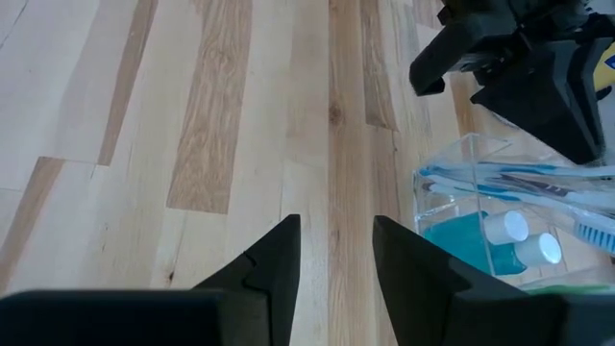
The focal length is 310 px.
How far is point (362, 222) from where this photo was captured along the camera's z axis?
0.290m

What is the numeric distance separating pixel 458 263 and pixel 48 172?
26.0cm

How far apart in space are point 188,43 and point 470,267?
11.95 inches

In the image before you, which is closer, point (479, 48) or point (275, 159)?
point (479, 48)

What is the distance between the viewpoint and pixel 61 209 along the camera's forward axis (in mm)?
211

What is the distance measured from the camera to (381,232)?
3.72 inches

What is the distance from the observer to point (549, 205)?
19.9 centimetres

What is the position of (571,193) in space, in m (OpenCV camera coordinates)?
(0.167, 0.013, 0.196)

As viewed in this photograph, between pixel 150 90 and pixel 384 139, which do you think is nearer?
pixel 150 90

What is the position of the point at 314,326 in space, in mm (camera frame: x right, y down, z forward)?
(5, 119, 243)

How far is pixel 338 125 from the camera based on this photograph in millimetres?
320

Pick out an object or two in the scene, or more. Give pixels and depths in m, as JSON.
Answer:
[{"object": "station", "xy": [481, 212], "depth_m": 0.239}]

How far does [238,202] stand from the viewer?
25.6 centimetres

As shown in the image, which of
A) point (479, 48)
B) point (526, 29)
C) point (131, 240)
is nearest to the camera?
point (479, 48)

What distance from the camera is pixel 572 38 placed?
0.208 m

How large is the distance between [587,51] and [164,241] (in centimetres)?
31.7

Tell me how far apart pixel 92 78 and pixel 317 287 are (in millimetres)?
248

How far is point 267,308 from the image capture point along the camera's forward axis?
5.8 centimetres
